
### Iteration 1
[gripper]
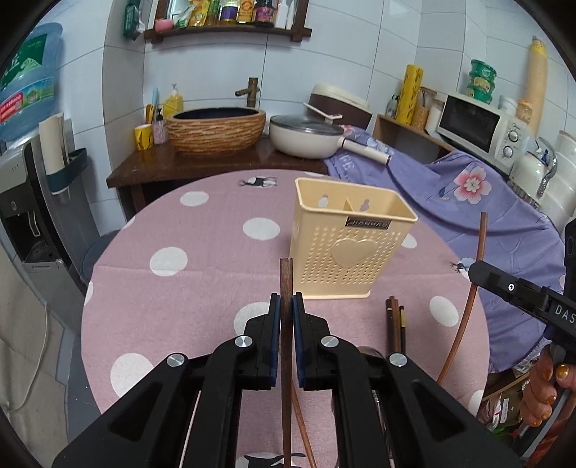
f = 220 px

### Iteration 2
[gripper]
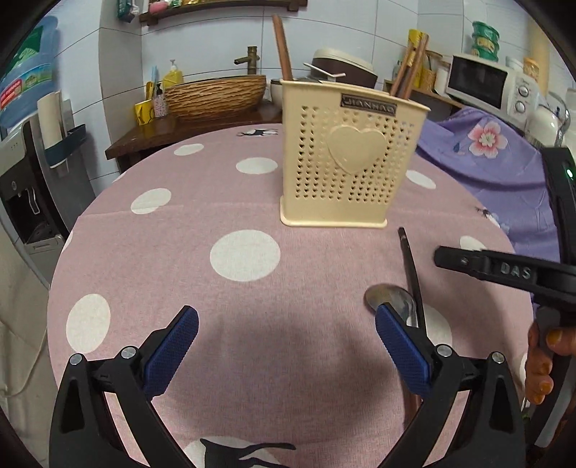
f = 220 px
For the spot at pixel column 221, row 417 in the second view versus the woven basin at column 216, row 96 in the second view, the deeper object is the woven basin at column 216, row 96 in the second view.
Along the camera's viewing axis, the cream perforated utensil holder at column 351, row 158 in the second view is nineteen centimetres out.
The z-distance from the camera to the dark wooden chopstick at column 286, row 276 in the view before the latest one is twelve centimetres.
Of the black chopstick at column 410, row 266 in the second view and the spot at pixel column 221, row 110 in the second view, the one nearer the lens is the black chopstick at column 410, row 266 in the second view.
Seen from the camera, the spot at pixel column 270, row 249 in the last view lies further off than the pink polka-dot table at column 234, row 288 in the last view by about four centimetres.
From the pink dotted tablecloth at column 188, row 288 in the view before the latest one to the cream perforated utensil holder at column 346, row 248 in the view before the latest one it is twenty-three centimetres.
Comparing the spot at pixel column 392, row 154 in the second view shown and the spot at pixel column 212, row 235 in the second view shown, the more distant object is the spot at pixel column 212, row 235 in the second view shown.
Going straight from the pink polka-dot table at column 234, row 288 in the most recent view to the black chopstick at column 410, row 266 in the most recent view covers eighteen centimetres.
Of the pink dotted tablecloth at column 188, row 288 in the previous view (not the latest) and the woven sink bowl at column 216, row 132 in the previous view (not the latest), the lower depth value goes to the pink dotted tablecloth.
